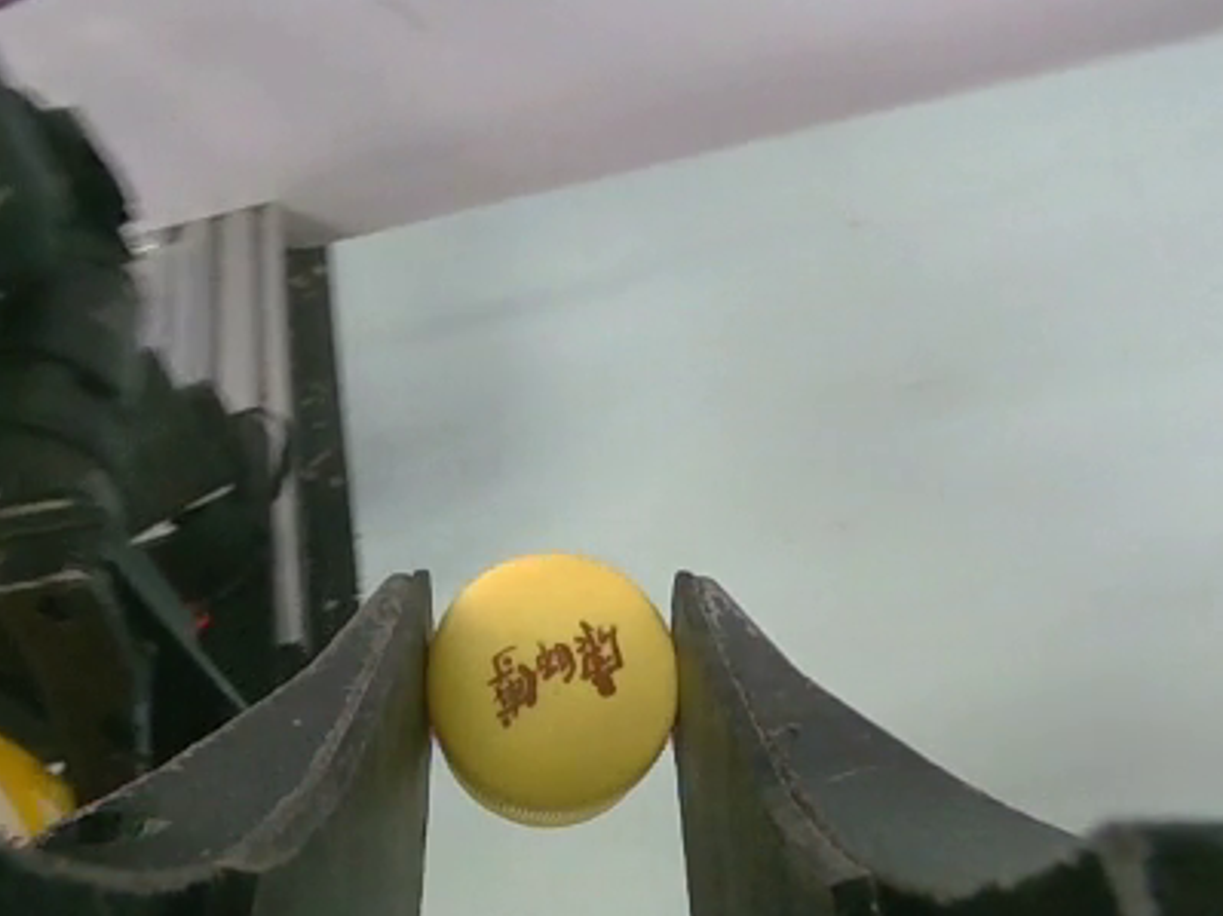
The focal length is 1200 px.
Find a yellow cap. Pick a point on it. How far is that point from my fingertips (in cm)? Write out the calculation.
Where the fingertips would meet: at (555, 600), depth ≈ 14.9 cm
Yellow cap: at (547, 654), depth ≈ 13.2 cm
Forward = object depth - fingertip depth = 13.2 - 14.9 = -1.7 cm
Right of the fingertips ≈ -0.1 cm
Down from the fingertips ≈ 0.4 cm
Distance = sqrt(forward^2 + right^2 + down^2) = sqrt((-1.7)^2 + (-0.1)^2 + 0.4^2) = 1.7 cm
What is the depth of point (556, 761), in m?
0.13
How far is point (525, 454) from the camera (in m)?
0.66
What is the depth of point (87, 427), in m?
0.30
